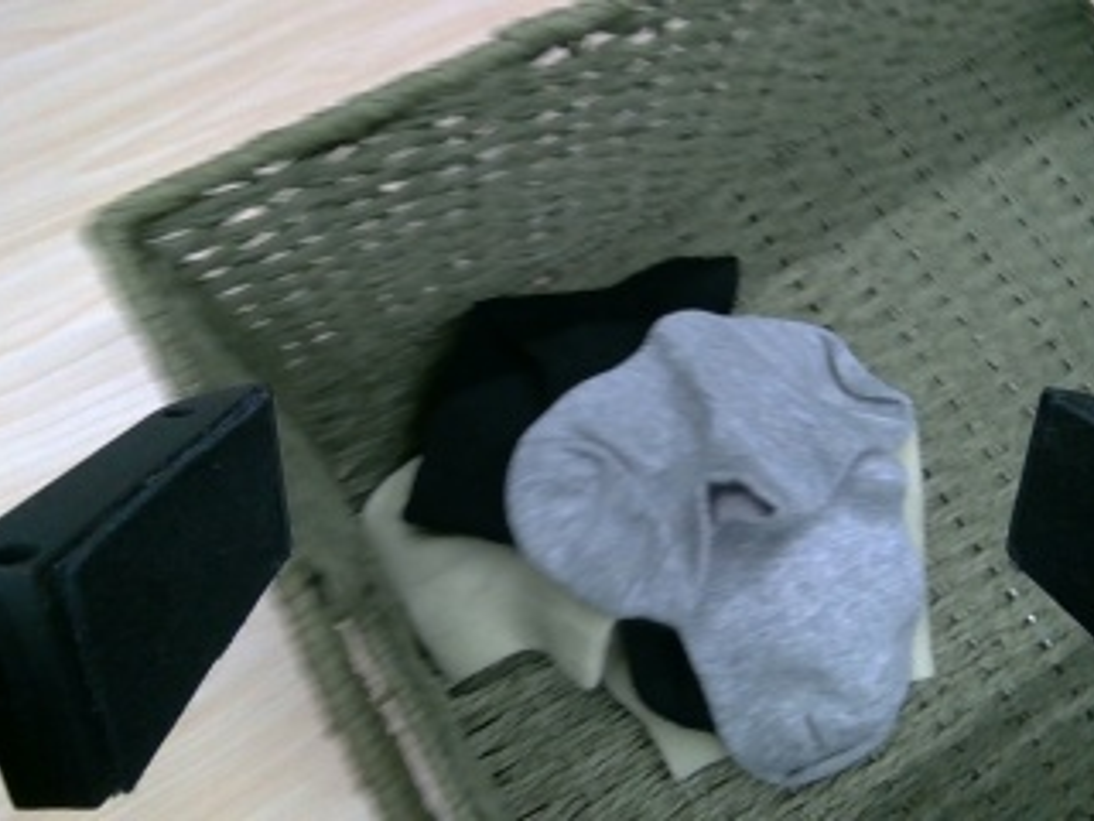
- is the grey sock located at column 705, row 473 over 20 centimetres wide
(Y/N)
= N.
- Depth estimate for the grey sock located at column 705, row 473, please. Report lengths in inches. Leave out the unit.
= 8.3
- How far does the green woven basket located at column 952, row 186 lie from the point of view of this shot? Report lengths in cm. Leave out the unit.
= 30.0
